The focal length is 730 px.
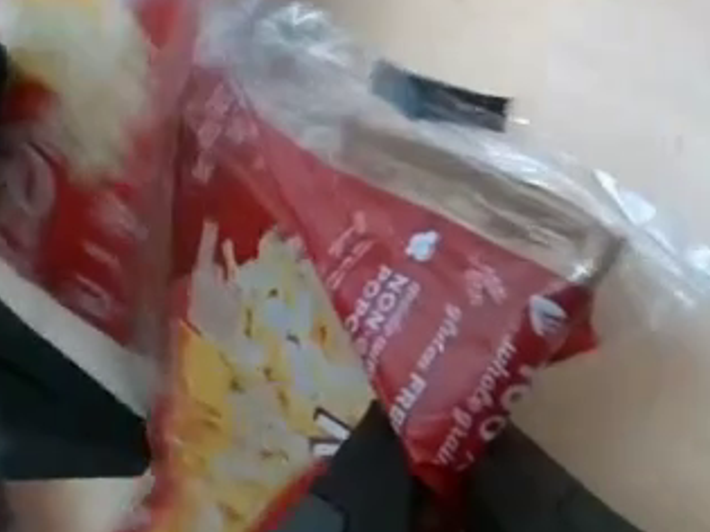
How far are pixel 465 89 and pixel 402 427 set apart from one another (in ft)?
0.26

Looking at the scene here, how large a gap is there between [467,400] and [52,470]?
4.52 inches

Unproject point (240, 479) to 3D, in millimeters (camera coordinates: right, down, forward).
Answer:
(-21, 39, 130)

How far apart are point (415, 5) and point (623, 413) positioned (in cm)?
9.4

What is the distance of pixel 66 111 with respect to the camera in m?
0.17

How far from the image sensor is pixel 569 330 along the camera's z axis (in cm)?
8.6

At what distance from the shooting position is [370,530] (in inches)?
2.58

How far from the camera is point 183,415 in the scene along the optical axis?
0.461ft

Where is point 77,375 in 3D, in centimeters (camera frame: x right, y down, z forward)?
(-6.4, 2.5, 16.4)

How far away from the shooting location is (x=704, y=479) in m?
0.11

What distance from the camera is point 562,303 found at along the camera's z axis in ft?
0.28

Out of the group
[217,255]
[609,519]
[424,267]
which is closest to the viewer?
[609,519]

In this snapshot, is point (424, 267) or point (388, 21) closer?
point (424, 267)

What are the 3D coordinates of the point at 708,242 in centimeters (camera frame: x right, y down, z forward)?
(5.6, -0.4, 11.6)

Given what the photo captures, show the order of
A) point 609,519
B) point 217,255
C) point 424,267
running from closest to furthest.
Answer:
point 609,519 < point 424,267 < point 217,255

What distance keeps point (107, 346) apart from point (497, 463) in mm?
131

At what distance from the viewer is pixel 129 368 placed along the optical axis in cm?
17.7

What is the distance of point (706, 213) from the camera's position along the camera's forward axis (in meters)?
0.12

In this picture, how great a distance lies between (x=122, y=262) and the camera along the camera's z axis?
167 mm

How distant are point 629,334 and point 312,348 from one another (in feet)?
0.17

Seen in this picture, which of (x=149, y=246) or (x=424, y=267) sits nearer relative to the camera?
(x=424, y=267)

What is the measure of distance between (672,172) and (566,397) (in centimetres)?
4.1

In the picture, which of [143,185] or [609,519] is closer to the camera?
[609,519]
